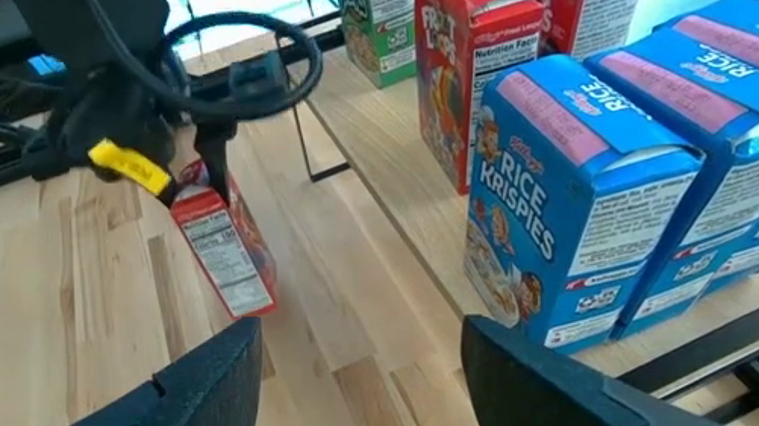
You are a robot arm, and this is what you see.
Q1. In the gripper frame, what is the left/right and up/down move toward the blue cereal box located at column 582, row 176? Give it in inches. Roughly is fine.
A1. right: 3 in / up: 1 in

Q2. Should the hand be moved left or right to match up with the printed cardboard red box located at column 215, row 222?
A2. left

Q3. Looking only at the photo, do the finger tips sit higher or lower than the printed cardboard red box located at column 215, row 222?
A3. lower

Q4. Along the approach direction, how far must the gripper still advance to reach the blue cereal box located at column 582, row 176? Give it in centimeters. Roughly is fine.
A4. 6 cm

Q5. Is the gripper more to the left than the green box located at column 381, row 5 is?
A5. yes

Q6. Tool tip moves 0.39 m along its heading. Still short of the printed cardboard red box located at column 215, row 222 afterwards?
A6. no

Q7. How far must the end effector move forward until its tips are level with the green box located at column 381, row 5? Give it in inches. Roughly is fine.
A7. 13 in

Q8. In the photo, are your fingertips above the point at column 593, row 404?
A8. yes

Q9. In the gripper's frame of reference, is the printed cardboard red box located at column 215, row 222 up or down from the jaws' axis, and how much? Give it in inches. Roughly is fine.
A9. down: 2 in

